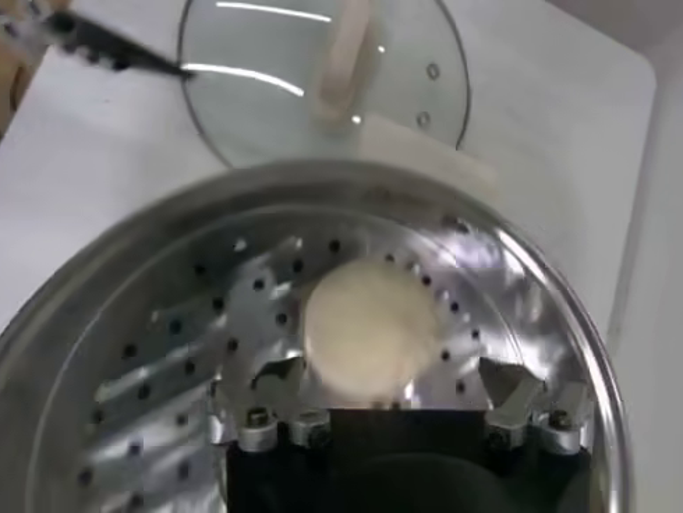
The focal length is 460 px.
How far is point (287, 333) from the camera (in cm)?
26.2
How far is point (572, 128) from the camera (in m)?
0.514
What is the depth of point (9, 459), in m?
0.191
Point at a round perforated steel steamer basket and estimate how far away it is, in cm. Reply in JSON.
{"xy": [173, 349], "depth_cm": 24.5}
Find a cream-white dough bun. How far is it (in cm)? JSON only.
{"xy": [370, 328], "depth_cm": 23.3}
